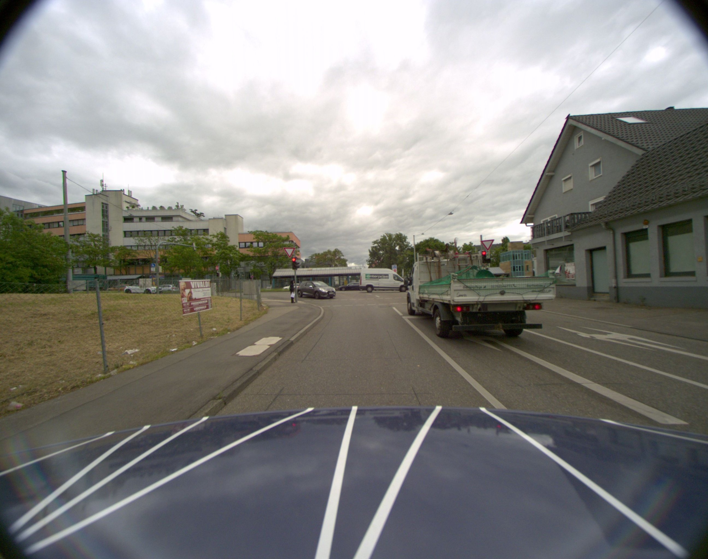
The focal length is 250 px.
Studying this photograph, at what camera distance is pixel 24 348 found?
521cm

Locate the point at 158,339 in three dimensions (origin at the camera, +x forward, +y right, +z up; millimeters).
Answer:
(6609, -5239, -1513)

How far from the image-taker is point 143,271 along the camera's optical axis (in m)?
61.9

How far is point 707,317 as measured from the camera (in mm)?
7675

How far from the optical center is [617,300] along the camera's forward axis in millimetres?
10461

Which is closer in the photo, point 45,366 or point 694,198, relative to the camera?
point 45,366

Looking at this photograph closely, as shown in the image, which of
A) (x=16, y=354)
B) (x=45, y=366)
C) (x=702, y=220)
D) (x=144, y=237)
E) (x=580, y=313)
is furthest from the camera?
(x=144, y=237)

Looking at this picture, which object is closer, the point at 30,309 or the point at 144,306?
the point at 30,309

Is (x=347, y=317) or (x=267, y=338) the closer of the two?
(x=267, y=338)

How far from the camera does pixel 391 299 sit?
19.8 metres

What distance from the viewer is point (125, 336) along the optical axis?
6585 millimetres

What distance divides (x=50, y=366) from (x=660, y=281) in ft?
56.9

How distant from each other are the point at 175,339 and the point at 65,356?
1.98 metres

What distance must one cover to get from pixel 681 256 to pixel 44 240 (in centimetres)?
3872

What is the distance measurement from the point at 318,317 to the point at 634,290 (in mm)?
12730

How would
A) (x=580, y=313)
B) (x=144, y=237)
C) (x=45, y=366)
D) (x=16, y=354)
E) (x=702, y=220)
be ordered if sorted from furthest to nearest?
(x=144, y=237), (x=580, y=313), (x=702, y=220), (x=16, y=354), (x=45, y=366)

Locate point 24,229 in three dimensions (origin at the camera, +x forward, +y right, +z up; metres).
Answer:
(20.69, -27.50, 4.38)

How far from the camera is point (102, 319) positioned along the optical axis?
7.64m

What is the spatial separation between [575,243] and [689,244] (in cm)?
427

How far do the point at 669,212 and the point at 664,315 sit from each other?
3.46 metres

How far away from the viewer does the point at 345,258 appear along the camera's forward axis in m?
57.8

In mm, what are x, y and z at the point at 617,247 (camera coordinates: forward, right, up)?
(10408, 10978, 1434)

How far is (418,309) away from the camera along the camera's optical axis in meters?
8.78
